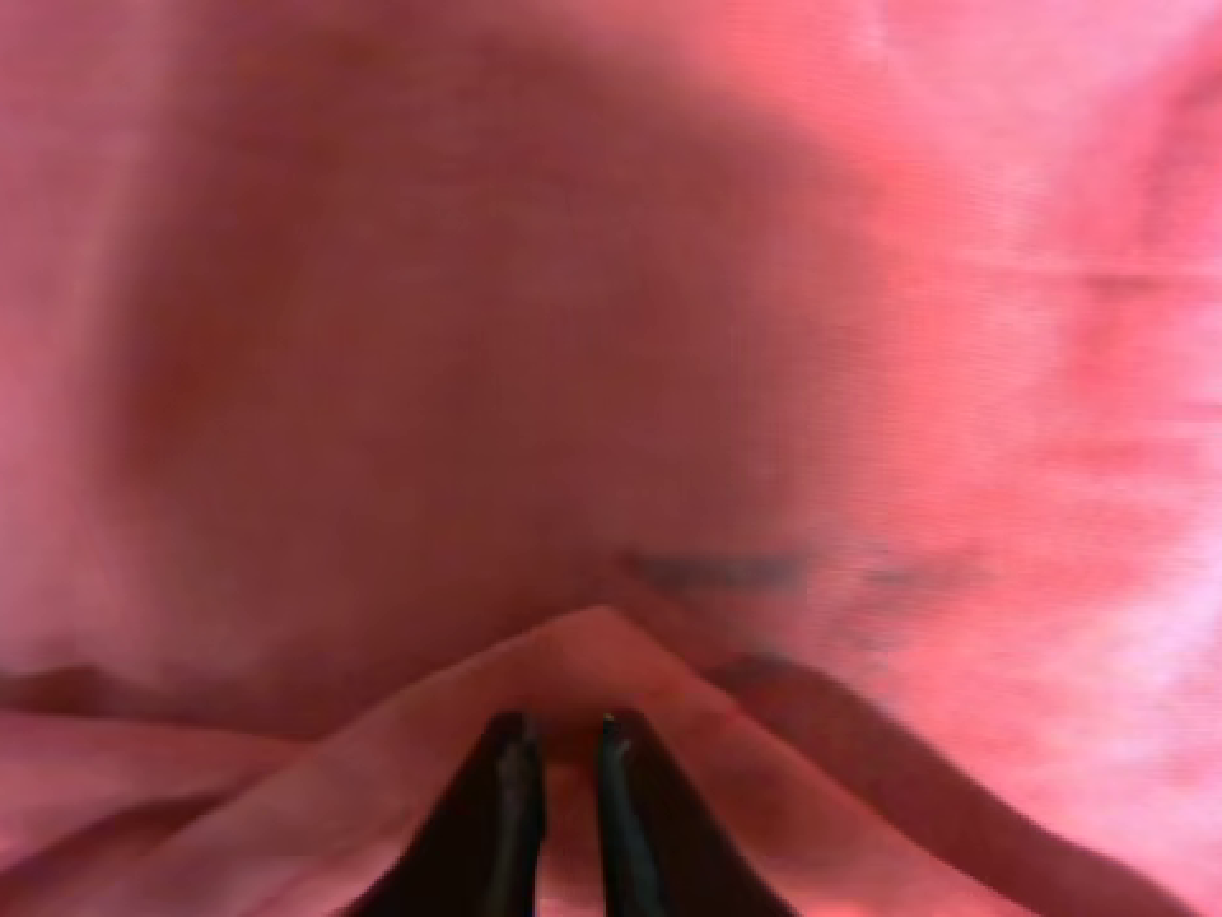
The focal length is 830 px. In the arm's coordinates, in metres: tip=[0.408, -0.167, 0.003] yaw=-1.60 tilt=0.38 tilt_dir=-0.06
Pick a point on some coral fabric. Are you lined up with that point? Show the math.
Coral fabric: pixel (400, 368)
Going straight down, the gripper lands at: (561, 730)
Gap right in the picture ≈ -0.019 m
Gap up in the picture ≈ 0.044 m
Picture right, in the arm's axes = (cos(yaw), sin(yaw)) = (cos(-1.60), sin(-1.60)) = (-0.029, -1.000)
Picture up, in the arm's axes = (-sin(yaw), cos(yaw)) = (1.000, -0.029)
Move = gap right * picture right + gap up * picture up = -0.019 * (-0.029, -1.000) + 0.044 * (1.000, -0.029) = (0.045, 0.018) m
Target = tip + move = (0.408, -0.167) + (0.045, 0.018) = (0.453, -0.149) m
Length of the move = sqrt(0.045^2 + 0.018^2) = 0.048 m
Lined up (within 0.02 m)? 0.048 >= 0.02, so no
